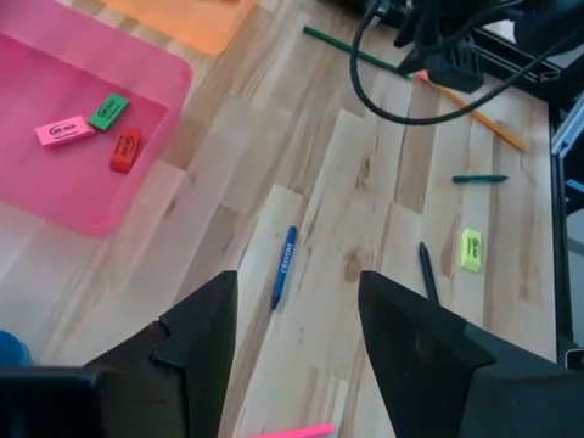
**Pixel (94, 80) closer than 90 cm to the lens?**
yes

**What's the depth to the blue pen @ (285, 264)? Measure in centimeters. A rough figure will do. Tell me briefly.**
Approximately 39 cm.

**How far into the scene is pixel (344, 352), counting from the camera? Measure in centimeters. A rough figure will do. Answer in a sentence.**
Its depth is about 37 cm.

**What's the depth to pixel (351, 372)? Measure in centimeters. A rough figure will do. Tell me briefly.**
Around 37 cm.

